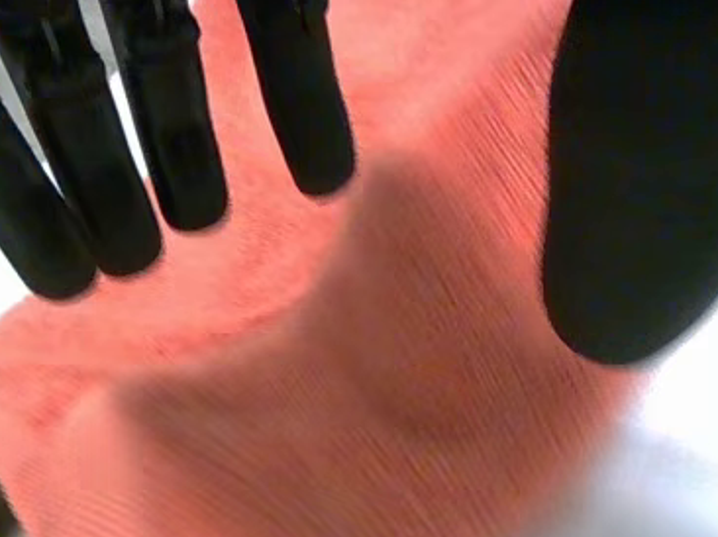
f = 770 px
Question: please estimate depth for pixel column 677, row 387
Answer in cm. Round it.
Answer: Approximately 17 centimeters.

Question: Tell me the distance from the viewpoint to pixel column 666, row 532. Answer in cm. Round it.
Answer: 15 centimeters from the camera.

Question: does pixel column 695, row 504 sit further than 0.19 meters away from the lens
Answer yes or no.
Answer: No

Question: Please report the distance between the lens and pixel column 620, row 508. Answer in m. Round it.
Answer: I'd estimate 0.16 meters.

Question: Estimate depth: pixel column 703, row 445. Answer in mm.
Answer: Roughly 157 millimeters from the viewpoint.

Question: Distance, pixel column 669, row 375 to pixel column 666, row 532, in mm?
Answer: They're about 34 millimeters apart.

